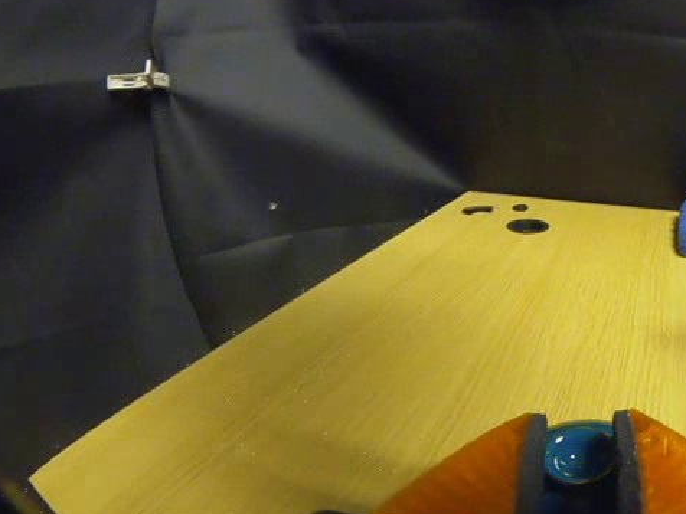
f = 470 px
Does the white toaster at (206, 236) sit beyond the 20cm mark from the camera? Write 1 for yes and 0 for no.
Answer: I can't find the white toaster in this picture.
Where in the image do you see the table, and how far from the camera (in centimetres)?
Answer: (339, 373), 34cm
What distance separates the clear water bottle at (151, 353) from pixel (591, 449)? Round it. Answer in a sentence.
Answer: I don't see the clear water bottle anywhere in the frame.
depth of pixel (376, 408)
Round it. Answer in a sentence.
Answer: Pixel (376, 408) sits about 29cm away.
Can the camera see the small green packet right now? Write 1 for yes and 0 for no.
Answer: 0
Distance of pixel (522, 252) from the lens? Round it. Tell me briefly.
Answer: Roughly 50cm.
